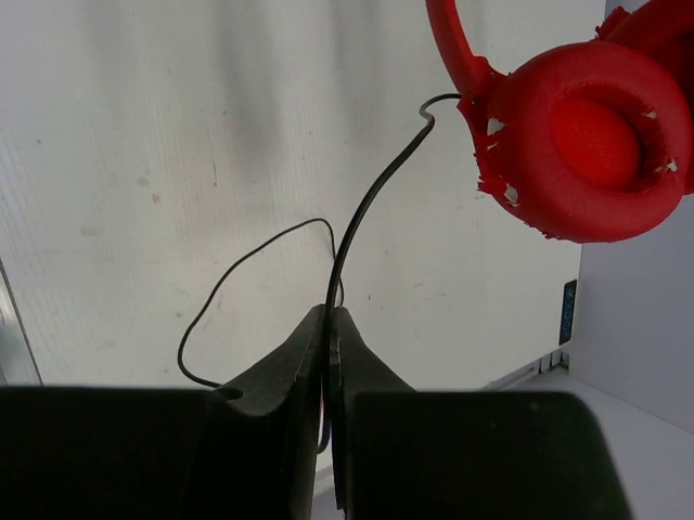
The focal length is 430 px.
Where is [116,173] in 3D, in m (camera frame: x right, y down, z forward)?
(-0.172, -0.069, 0.313)

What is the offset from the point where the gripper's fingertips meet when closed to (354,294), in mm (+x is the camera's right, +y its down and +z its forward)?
(13, 13, 301)

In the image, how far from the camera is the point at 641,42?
0.18 metres

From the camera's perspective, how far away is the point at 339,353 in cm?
9.6

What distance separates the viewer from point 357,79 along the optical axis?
1.298 feet

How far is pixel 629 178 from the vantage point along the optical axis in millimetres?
174

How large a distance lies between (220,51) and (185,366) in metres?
0.27

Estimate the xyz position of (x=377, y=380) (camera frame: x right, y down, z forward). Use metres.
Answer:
(0.006, 0.022, 0.081)

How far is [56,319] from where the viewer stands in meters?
0.31

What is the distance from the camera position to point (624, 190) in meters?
0.17

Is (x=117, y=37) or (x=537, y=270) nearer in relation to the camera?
(x=117, y=37)

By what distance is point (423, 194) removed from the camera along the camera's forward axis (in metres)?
0.47

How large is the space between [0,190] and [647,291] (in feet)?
2.41

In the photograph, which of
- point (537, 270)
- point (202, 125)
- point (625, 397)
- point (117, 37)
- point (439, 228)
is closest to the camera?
point (117, 37)

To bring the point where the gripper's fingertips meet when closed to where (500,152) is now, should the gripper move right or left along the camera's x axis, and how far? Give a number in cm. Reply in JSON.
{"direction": "right", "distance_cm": 6.5}

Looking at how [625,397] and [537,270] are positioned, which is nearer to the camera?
[537,270]

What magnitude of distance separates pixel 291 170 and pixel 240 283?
0.11 meters

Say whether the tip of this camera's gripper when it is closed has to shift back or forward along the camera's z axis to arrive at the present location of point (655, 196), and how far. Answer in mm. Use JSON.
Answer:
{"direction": "forward", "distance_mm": 19}

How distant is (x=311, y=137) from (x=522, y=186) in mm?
263

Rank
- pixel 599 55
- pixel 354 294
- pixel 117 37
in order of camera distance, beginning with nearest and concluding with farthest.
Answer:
pixel 599 55 → pixel 117 37 → pixel 354 294

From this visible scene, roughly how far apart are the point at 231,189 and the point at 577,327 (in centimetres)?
61.5

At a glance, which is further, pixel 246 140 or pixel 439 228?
pixel 439 228

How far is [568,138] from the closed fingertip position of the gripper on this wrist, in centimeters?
11.7

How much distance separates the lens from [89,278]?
12.58 inches

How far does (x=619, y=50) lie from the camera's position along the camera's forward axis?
16.5cm

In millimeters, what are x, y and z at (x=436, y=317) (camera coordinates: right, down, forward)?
(110, 63, 523)

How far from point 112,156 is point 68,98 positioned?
0.04 meters
